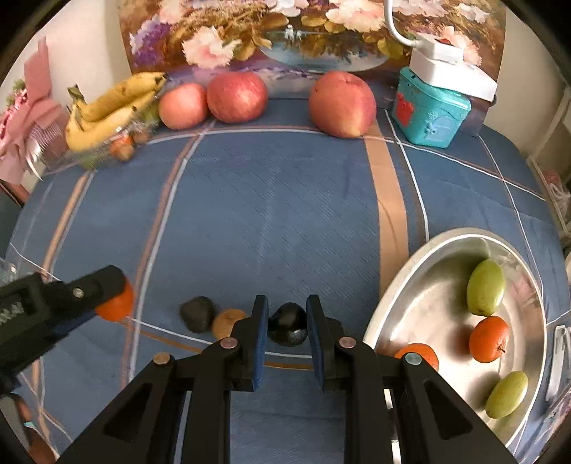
the spot at pixel 230,363 ↔ the metal bowl located at 399,285 distance (metres) = 0.106
the spot at pixel 162,168 range from camera (metres) = 0.216
the spot at pixel 167,170 vs the dark fruit located at 288,324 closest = dark fruit located at 288,324
depth reading for the metal bowl located at 399,285 (metres) = 0.120
the spot at pixel 230,363 depth estimate (metres) = 0.069
measured depth of the spot at pixel 425,157 (metres) = 0.202
depth at the spot at pixel 324,109 (metres) = 0.189
